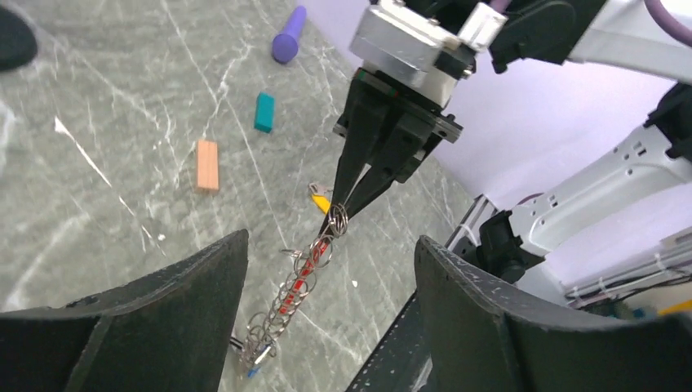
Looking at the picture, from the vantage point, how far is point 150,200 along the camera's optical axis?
0.39 metres

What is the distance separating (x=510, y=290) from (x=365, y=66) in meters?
0.18

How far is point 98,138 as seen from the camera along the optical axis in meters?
0.39

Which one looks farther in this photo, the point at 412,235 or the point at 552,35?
the point at 412,235

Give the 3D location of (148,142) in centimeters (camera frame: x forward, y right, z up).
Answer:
(42.4, -23.9, 6.7)

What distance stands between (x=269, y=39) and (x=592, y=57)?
1.920 ft

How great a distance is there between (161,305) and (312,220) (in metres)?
0.42

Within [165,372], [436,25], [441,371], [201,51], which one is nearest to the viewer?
[165,372]

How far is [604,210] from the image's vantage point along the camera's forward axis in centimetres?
41.3

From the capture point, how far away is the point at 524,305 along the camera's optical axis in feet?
0.25

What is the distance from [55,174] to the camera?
0.35 meters

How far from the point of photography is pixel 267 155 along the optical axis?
519 millimetres

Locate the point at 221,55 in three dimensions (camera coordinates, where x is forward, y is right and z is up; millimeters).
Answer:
(589, -208, 240)

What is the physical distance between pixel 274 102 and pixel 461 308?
562mm

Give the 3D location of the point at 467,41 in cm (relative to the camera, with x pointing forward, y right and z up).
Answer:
(16.5, 5.8, 7.4)

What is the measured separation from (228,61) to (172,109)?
0.544 ft

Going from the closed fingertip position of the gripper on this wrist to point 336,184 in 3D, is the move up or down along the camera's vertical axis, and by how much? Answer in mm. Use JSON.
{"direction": "up", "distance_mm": 27}

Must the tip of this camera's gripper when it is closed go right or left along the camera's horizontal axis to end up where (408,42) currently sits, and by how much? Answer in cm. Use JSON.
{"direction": "right", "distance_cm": 3.6}

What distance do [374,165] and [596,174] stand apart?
1.045 feet

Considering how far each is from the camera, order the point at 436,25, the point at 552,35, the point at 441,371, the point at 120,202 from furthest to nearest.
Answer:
the point at 120,202, the point at 552,35, the point at 436,25, the point at 441,371

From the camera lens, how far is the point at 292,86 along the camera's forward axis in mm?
649

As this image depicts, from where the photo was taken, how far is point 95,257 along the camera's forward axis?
0.33 m

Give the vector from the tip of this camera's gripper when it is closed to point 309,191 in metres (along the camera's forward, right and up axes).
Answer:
(0.377, -0.047, 0.027)

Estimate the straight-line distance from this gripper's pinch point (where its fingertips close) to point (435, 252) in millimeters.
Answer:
48

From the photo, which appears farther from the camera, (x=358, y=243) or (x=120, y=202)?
(x=358, y=243)

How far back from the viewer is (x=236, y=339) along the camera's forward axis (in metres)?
0.35

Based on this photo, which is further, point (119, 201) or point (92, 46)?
point (92, 46)
